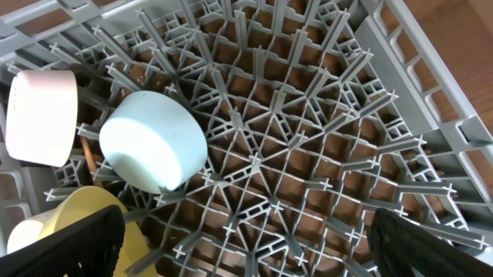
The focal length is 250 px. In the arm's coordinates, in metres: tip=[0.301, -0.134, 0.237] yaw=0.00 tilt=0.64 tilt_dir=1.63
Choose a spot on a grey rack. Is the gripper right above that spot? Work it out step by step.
Grey rack: pixel (308, 115)
Going straight down, the gripper lands at: (252, 202)
Error right in the image ~ 0.076 m
Error up in the image ~ 0.115 m
Image right, in the arm's axes = (cos(yaw), sin(yaw)) = (cos(0.00), sin(0.00)) = (1.000, 0.000)
Image up, in the arm's axes = (-sin(yaw), cos(yaw)) = (0.000, 1.000)
Move = error right * image right + error up * image up = 0.076 * (1.000, 0.000) + 0.115 * (0.000, 1.000) = (0.076, 0.115) m
New position = tip + move = (0.301, -0.134) + (0.076, 0.115) = (0.377, -0.019) m
Length of the move = sqrt(0.076**2 + 0.115**2) = 0.138 m
Lined up (within 0.02 m)? 0.138 >= 0.02, so no
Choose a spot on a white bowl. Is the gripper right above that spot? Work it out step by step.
White bowl: pixel (42, 115)
Going straight down, the gripper lands at: (252, 202)
Error right in the image ~ -0.219 m
Error up in the image ~ 0.090 m
Image right, in the arm's axes = (cos(yaw), sin(yaw)) = (cos(0.00), sin(0.00)) = (1.000, 0.000)
Image up, in the arm's axes = (-sin(yaw), cos(yaw)) = (0.000, 1.000)
Move = error right * image right + error up * image up = -0.219 * (1.000, 0.000) + 0.090 * (0.000, 1.000) = (-0.219, 0.090) m
New position = tip + move = (0.301, -0.134) + (-0.219, 0.090) = (0.082, -0.044) m
Length of the move = sqrt((-0.219)**2 + 0.090**2) = 0.237 m
Lined up (within 0.02 m)? 0.237 >= 0.02, so no
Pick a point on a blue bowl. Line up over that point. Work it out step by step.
Blue bowl: pixel (155, 146)
Going straight down, the gripper lands at: (252, 202)
Error right in the image ~ -0.092 m
Error up in the image ~ 0.056 m
Image right, in the arm's axes = (cos(yaw), sin(yaw)) = (cos(0.00), sin(0.00)) = (1.000, 0.000)
Image up, in the arm's axes = (-sin(yaw), cos(yaw)) = (0.000, 1.000)
Move = error right * image right + error up * image up = -0.092 * (1.000, 0.000) + 0.056 * (0.000, 1.000) = (-0.092, 0.056) m
New position = tip + move = (0.301, -0.134) + (-0.092, 0.056) = (0.209, -0.078) m
Length of the move = sqrt((-0.092)**2 + 0.056**2) = 0.108 m
Lined up to begin with (within 0.02 m)? 0.108 >= 0.02, so no
